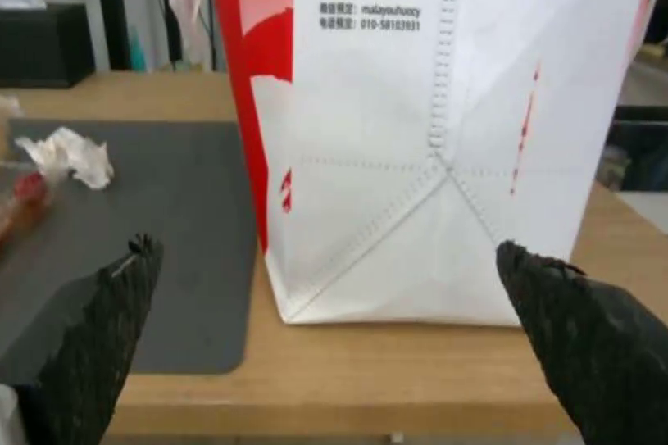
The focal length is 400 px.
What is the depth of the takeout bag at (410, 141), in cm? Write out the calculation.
Actual span ~ 23.1 cm
Endpoints: (247, 141), (604, 141)
Span in the image = 604 - 247 = 357 px
Depth = focal length * actual span / span in the image = 400 * 23.1 / 357 = 25.9 cm
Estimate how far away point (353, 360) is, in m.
0.273
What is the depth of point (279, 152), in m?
0.264
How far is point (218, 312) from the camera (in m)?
0.305
